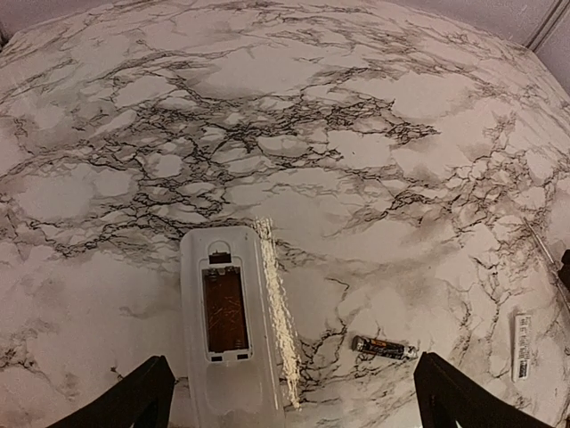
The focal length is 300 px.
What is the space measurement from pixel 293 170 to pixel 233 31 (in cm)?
20.9

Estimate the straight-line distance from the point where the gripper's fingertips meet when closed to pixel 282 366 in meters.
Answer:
0.077

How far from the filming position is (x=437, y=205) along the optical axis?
0.231 metres

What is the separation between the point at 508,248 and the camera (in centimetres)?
22.6

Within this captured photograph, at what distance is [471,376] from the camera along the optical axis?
0.172 meters

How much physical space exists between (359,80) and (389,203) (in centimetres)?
14.7

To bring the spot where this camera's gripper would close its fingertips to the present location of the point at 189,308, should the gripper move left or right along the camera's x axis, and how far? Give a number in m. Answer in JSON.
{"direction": "left", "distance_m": 0.056}

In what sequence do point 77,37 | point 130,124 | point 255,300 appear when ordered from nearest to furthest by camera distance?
1. point 255,300
2. point 130,124
3. point 77,37

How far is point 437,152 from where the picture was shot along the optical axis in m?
0.259

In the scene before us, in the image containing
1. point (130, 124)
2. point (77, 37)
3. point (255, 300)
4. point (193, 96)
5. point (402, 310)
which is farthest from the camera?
point (77, 37)

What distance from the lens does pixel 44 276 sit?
0.158m

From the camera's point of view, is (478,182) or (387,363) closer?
(387,363)

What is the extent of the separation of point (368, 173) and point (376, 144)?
0.034m

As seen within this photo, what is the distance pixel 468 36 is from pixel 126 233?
0.624 metres

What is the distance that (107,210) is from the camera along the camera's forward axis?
0.187m

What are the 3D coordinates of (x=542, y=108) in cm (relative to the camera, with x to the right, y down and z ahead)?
(44.1, -19.5, 37.2)

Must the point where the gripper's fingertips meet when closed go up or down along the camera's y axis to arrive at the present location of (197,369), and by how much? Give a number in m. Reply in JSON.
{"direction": "down", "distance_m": 0.025}

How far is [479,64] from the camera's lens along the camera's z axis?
37.7 cm

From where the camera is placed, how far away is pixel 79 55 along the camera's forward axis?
256 millimetres

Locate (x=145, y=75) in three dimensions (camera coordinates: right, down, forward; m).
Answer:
(-0.143, -0.143, 0.250)

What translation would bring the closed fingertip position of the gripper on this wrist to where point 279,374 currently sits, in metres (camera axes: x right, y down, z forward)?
(-0.008, 0.037, 0.068)

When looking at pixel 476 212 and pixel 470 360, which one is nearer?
pixel 470 360

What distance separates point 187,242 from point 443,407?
0.498ft

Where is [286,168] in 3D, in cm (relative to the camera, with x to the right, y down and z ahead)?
(-0.3, -3.9, 22.3)

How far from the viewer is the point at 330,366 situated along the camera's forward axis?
0.166 metres

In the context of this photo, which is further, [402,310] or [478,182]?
[478,182]

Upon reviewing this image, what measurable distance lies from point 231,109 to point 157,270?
146mm
